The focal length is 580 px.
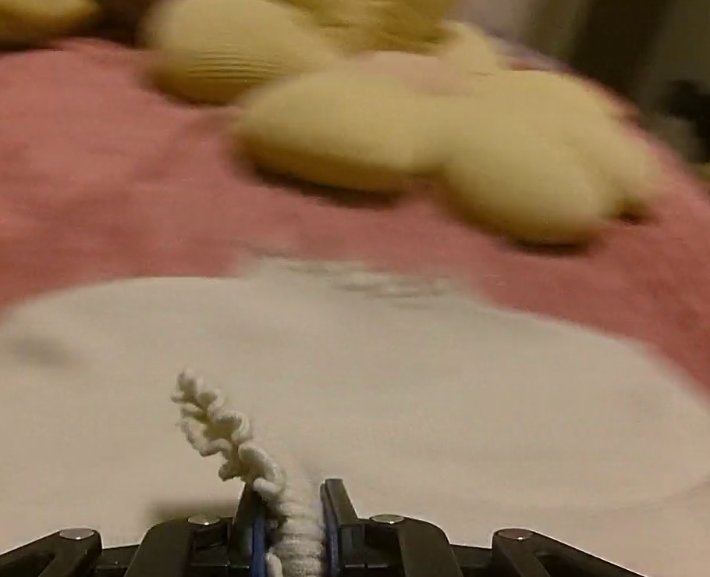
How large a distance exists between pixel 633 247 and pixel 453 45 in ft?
1.162

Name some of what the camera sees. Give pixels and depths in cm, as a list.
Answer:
- white knitted garment [367,384]: 26.8 cm

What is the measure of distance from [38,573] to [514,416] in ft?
0.794

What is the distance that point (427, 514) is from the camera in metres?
0.221

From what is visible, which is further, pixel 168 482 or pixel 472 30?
pixel 472 30

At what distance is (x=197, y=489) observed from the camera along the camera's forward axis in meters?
0.201

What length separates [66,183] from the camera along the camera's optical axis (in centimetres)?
35.2

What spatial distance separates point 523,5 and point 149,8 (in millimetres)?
1769

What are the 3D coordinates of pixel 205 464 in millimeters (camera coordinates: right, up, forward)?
(-57, -67, 211)

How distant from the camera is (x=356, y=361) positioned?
277 millimetres

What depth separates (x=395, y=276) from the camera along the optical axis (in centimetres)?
34.5

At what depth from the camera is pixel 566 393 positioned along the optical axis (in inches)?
11.87

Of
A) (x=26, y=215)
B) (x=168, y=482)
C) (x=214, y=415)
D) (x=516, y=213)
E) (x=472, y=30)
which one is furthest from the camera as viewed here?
(x=472, y=30)

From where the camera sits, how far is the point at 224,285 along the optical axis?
292mm

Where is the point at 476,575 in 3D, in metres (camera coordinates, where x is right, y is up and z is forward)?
(0.022, -0.048, 0.090)

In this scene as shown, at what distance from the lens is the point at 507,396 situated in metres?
0.288

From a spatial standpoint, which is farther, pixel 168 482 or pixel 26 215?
pixel 26 215

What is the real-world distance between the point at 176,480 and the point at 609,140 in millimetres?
507
